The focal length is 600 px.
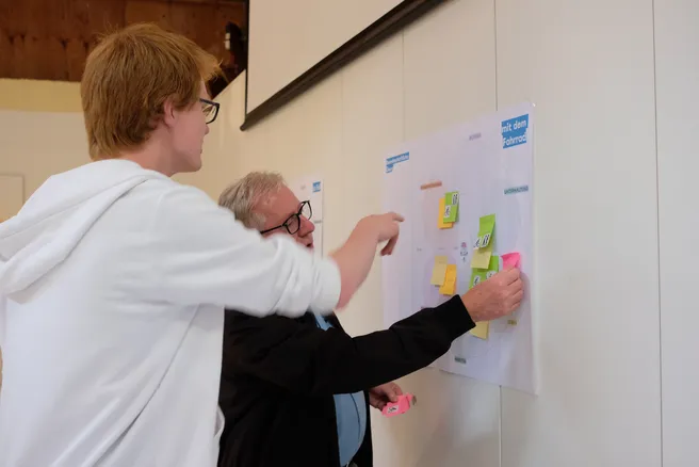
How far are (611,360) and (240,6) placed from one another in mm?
4076

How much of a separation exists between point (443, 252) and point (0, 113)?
3.83m

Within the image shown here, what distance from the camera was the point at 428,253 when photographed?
56.7 inches

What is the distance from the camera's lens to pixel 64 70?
4.27m

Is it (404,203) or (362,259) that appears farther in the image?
(404,203)

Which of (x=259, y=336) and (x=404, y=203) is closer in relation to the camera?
(x=259, y=336)

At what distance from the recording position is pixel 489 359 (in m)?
1.25

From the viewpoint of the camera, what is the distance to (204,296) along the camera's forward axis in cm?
82

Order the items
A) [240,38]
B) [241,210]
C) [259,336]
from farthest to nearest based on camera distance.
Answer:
[240,38], [241,210], [259,336]

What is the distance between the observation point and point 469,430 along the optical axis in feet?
4.32

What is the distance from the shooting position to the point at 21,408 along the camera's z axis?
34.2 inches

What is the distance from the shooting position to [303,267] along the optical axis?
34.1 inches

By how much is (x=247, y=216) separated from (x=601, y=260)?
0.75 m

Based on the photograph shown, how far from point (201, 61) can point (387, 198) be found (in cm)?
72

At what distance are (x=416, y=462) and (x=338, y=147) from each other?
3.14ft

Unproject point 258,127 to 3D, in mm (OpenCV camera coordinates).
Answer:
(-406, -473, 2676)

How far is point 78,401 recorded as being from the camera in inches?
33.3

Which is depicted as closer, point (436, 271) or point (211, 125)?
point (436, 271)

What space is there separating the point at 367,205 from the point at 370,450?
0.67 metres

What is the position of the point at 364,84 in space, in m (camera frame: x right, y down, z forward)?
(0.05, -0.43, 1.75)

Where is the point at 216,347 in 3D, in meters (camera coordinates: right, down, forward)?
(-0.20, 0.17, 0.92)

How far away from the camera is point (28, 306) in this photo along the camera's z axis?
2.86 feet

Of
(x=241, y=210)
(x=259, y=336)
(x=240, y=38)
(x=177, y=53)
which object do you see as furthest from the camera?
(x=240, y=38)
